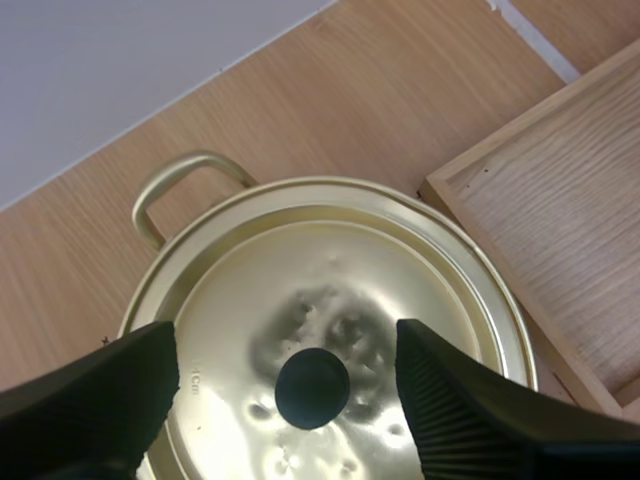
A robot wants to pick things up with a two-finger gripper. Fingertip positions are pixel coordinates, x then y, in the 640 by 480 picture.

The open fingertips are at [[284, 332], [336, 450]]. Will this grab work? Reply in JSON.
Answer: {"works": true}

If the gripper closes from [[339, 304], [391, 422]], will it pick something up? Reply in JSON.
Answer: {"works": false, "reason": "slips"}

